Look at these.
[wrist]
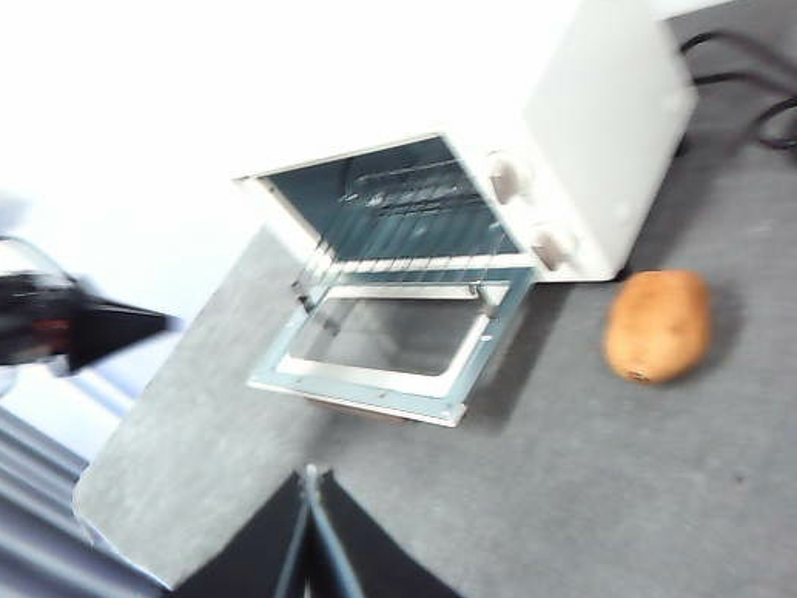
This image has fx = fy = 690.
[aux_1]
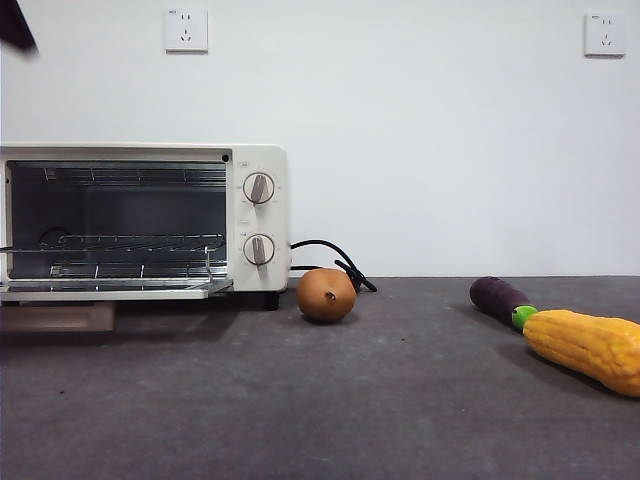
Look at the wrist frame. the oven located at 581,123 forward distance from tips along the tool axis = 40.1 centimeters
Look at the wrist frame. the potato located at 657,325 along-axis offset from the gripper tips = 32.0 centimeters
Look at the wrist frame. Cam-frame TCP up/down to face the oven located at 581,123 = Up
